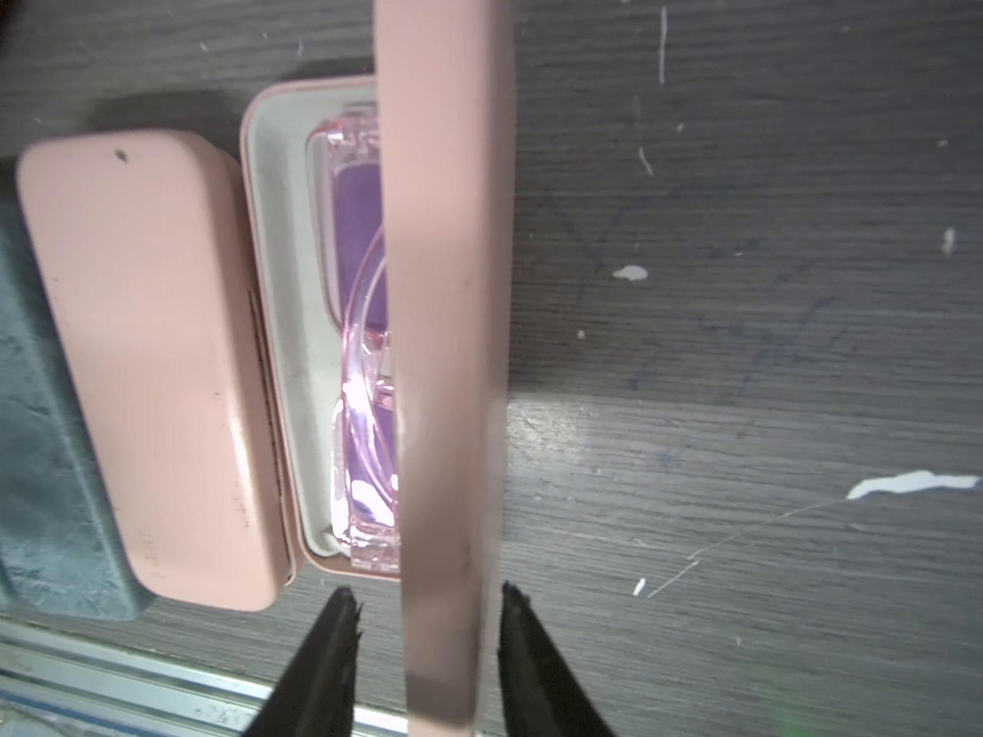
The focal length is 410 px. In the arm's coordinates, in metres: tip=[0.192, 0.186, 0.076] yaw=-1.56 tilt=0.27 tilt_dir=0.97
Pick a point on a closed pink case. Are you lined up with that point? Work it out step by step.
Closed pink case: pixel (148, 358)
Going straight down, the gripper lands at: (441, 606)
Offset right in the picture ≈ -0.105 m
Offset up in the picture ≈ 0.038 m
Picture right, in the arm's axes = (cos(yaw), sin(yaw)) = (cos(-1.56), sin(-1.56)) = (0.011, -1.000)
Picture up, in the arm's axes = (-sin(yaw), cos(yaw)) = (1.000, 0.011)
Move = offset right · picture right + offset up · picture up = -0.105 · (0.011, -1.000) + 0.038 · (1.000, 0.011) = (0.037, 0.105) m
Target = tip + move = (0.192, 0.186) + (0.037, 0.105) = (0.229, 0.291) m
Length of the move = √(0.037² + 0.105²) = 0.111 m
Lined up (within 0.02 m)? 0.111 ≥ 0.02, so no
